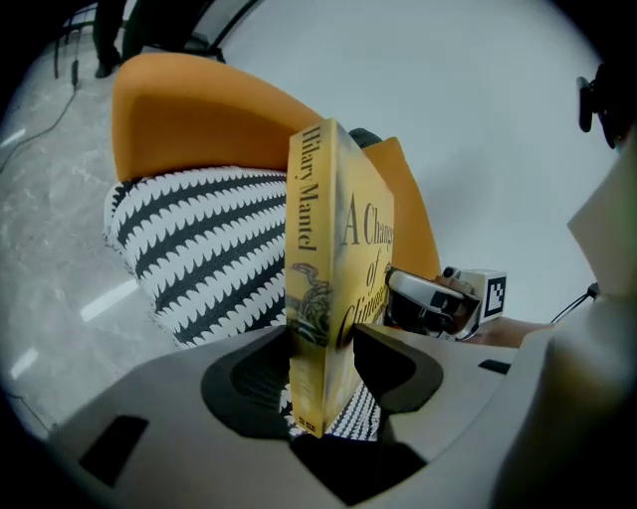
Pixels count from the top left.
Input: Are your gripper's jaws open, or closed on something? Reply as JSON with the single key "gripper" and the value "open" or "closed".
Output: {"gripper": "closed"}
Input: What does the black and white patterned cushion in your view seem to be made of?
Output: It seems to be made of fabric.
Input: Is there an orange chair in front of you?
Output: Yes, there is.
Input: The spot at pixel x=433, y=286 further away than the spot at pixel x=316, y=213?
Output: yes
